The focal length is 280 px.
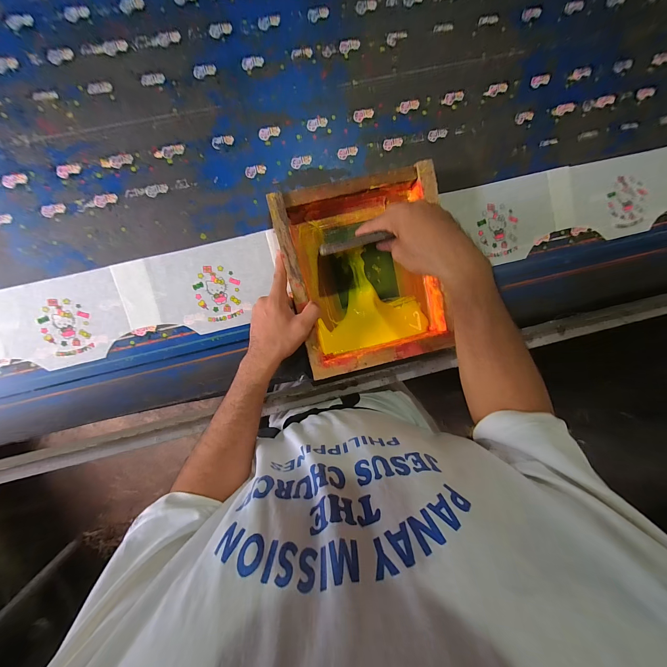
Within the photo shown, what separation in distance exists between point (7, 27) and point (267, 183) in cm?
42.0

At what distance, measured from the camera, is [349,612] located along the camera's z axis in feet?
0.555

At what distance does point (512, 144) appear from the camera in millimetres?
486

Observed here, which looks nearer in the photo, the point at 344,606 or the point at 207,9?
the point at 344,606

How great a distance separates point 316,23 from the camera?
442 millimetres

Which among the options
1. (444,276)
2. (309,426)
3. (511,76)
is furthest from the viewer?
(511,76)

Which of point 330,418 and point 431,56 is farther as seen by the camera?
point 431,56

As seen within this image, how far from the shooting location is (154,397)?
1.565 feet

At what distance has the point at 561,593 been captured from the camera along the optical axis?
169 mm

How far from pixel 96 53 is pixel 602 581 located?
809mm

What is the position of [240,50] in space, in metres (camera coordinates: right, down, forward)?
(-0.144, -0.437, 0.435)

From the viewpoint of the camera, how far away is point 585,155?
1.643ft

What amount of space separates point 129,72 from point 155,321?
0.375 meters

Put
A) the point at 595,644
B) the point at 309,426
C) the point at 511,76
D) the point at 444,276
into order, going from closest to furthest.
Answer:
the point at 595,644 → the point at 444,276 → the point at 309,426 → the point at 511,76

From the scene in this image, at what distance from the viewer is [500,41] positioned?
18.62 inches

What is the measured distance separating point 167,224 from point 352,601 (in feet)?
1.669

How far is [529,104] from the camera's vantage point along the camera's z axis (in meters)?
0.489

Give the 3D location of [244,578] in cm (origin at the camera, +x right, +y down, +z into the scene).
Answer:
(-6.2, 17.1, 19.7)

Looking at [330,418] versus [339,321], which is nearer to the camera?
[330,418]

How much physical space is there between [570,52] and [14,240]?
958mm

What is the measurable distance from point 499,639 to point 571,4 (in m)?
0.857

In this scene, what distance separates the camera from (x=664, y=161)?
0.506m

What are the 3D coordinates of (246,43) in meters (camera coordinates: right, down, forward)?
(-0.135, -0.448, 0.436)
